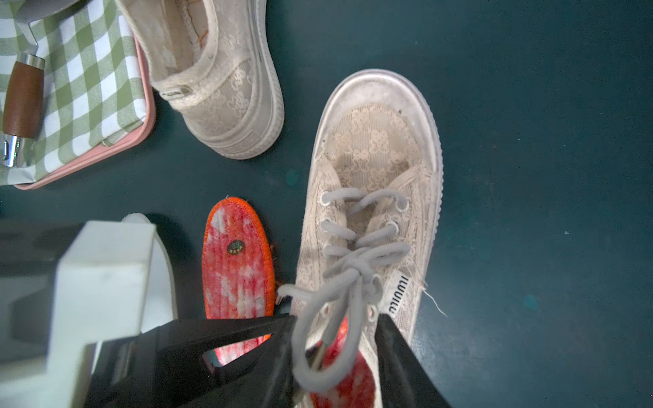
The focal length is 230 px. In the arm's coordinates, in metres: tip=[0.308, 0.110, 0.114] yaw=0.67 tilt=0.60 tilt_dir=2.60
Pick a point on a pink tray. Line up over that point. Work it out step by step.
Pink tray: at (100, 152)
Where the gripper would land: (336, 319)
Offset right in the image: about -0.281 m
Offset up in the image: about 0.111 m
Image right, in the arm's axes = (cos(yaw), sin(yaw)) = (cos(0.67), sin(0.67)) = (0.784, 0.621)
Image up, in the arm's axes = (-sin(yaw), cos(yaw)) = (-0.621, 0.784)
Move = offset right * image right + offset up * image up = -0.281 * (0.784, 0.621) + 0.111 * (-0.621, 0.784) = (-0.289, -0.087) m
New position = tip + move = (0.308, 0.110) + (-0.289, -0.087) = (0.019, 0.023) m
Length of the move = sqrt((-0.289)^2 + (-0.087)^2) = 0.302 m
Lined up before moving (within 0.02 m)? 0.302 >= 0.02, so no
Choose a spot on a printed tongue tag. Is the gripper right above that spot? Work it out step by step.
Printed tongue tag: at (398, 284)
Where the gripper would land: (336, 319)
Offset right in the image: about 0.030 m
Offset up in the image: about 0.007 m
Image right, in the arm's axes = (cos(yaw), sin(yaw)) = (cos(0.67), sin(0.67)) = (0.784, 0.621)
Image up, in the arm's axes = (-sin(yaw), cos(yaw)) = (-0.621, 0.784)
Move = offset right * image right + offset up * image up = 0.030 * (0.784, 0.621) + 0.007 * (-0.621, 0.784) = (0.019, 0.024) m
New position = tip + move = (0.308, 0.110) + (0.019, 0.024) = (0.327, 0.134) m
Length of the move = sqrt(0.019^2 + 0.024^2) = 0.031 m
Lined up (within 0.02 m)? 0.031 >= 0.02, so no
